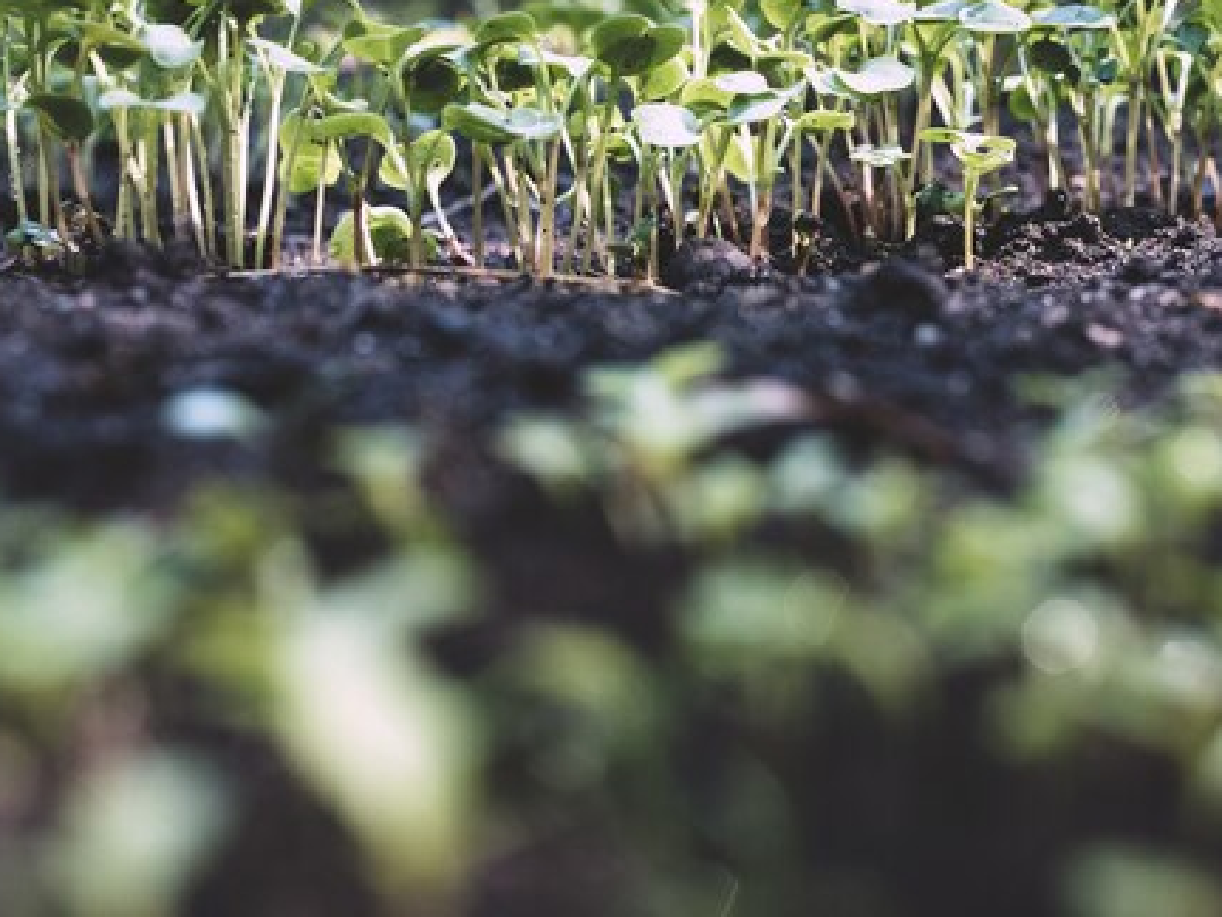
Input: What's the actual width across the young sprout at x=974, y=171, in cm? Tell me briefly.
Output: The young sprout at x=974, y=171: about 2.1 centimeters.
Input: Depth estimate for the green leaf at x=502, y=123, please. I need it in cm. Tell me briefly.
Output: Its depth is about 53.1 centimeters.
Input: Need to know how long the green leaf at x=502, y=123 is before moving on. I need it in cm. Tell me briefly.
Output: 2.5 centimeters end to end.
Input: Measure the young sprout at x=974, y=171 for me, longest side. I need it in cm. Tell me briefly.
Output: I'd guess 3.1 centimeters.
